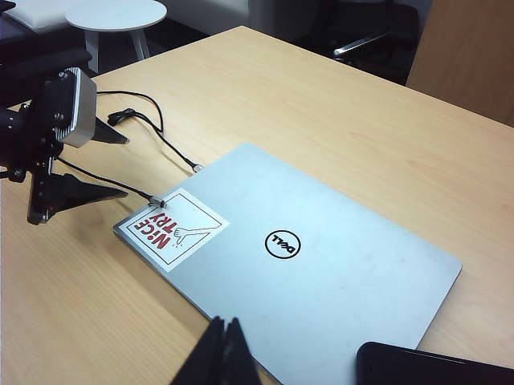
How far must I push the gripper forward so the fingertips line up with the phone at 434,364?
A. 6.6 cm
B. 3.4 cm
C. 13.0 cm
C
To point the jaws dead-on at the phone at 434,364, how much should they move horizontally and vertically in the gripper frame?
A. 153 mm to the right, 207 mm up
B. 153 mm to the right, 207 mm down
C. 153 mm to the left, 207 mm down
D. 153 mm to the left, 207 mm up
B
